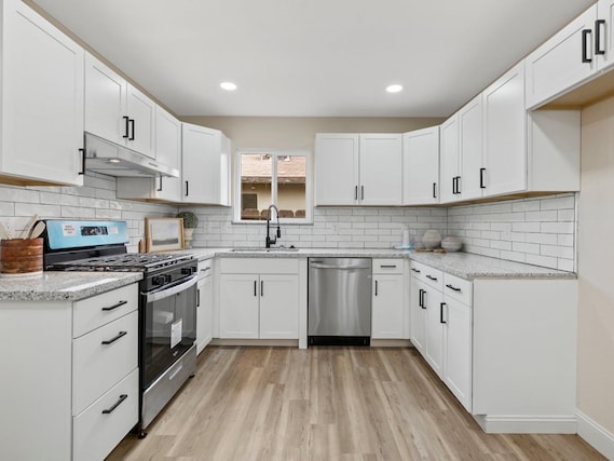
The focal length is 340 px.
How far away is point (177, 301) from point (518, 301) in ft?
7.33

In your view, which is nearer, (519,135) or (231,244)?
(519,135)

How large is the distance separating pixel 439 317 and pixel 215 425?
1.73 m

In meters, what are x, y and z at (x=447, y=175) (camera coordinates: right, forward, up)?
(1.35, 3.23, 0.53)

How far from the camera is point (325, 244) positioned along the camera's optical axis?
13.4ft

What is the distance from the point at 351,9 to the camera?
2.06 meters

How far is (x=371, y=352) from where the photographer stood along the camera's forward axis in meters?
3.30

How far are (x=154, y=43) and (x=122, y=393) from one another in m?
2.33

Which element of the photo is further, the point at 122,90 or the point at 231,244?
the point at 231,244

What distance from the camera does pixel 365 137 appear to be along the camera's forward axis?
3.72 metres

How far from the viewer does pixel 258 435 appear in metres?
2.00

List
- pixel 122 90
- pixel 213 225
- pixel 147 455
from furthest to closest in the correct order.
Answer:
1. pixel 213 225
2. pixel 122 90
3. pixel 147 455

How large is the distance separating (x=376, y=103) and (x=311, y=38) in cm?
138

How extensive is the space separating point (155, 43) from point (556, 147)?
279 cm

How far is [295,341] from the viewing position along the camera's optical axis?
3470 mm

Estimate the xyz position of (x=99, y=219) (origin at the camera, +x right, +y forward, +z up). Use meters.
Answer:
(-1.62, 2.68, 0.08)

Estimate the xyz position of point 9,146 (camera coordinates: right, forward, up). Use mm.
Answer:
(-1321, 1530, 374)

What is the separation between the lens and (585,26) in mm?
1569

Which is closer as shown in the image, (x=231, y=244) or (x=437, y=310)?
(x=437, y=310)

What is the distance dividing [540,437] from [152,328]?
2395 mm

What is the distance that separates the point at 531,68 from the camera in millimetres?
1961

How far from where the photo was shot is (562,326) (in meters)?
1.99

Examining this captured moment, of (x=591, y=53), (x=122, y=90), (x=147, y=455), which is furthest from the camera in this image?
(x=122, y=90)
